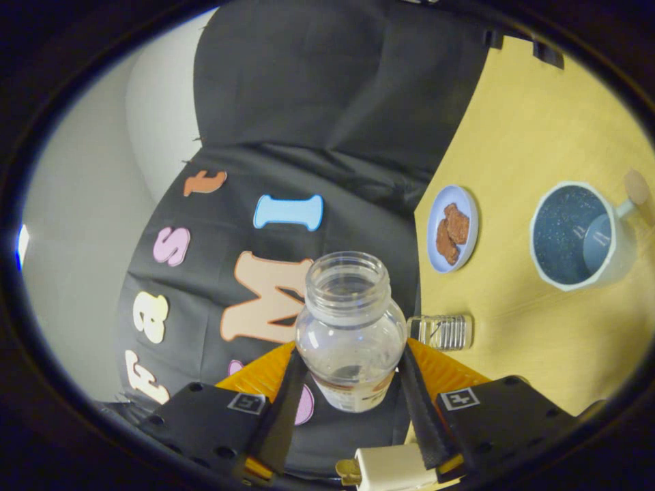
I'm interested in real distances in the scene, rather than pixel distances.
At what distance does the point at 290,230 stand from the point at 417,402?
774 millimetres

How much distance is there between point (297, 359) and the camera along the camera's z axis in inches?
4.55

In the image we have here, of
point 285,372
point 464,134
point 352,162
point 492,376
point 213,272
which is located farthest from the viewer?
point 352,162

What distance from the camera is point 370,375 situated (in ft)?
0.32

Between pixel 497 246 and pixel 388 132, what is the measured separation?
0.74m

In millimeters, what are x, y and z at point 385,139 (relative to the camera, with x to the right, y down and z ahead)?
(228, -516, 820)

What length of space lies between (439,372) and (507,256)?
0.26 m

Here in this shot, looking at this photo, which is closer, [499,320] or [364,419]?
[499,320]

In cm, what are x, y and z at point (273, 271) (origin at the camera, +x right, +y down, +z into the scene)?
(-18.1, 9.8, 73.0)

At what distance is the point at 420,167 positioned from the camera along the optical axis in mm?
888

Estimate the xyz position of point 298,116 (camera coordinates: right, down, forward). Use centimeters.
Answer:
(-15.2, -66.4, 84.2)

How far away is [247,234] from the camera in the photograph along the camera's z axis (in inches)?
32.58

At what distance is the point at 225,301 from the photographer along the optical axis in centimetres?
70.1

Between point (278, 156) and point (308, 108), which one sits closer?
point (308, 108)

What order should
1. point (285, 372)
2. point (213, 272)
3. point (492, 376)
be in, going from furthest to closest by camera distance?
point (213, 272), point (492, 376), point (285, 372)

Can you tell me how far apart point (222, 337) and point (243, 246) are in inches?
15.09

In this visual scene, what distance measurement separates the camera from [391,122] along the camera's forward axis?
2.396ft

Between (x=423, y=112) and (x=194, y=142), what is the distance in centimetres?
153.2

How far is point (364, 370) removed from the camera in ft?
0.32

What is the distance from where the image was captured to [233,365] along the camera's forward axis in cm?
59.0

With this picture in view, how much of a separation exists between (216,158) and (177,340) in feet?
3.72

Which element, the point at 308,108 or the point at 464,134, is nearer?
the point at 464,134

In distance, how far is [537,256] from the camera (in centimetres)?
10.3
